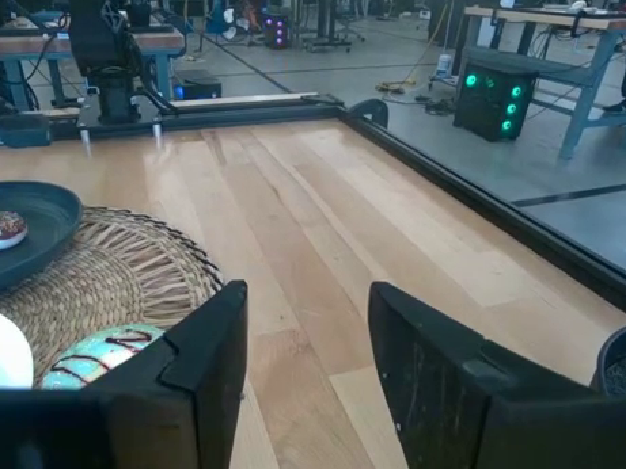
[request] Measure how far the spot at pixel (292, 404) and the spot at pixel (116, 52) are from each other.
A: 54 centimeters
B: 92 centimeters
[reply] A
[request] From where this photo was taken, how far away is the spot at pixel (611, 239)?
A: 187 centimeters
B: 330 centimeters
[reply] A
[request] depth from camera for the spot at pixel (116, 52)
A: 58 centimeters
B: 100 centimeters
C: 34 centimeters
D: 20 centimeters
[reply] A
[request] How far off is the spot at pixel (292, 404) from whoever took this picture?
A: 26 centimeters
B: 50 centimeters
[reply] A
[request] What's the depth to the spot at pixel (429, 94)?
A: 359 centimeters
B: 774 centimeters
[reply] A
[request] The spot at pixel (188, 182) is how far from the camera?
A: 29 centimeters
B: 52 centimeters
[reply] B
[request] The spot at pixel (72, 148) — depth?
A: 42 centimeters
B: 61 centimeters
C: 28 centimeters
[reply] B
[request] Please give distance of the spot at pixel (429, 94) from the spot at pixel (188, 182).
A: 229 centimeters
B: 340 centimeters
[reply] B
